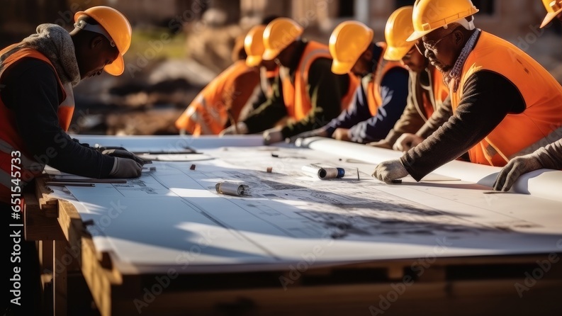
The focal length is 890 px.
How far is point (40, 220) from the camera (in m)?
4.09
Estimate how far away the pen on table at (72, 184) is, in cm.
468.8
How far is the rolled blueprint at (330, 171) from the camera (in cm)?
509.0
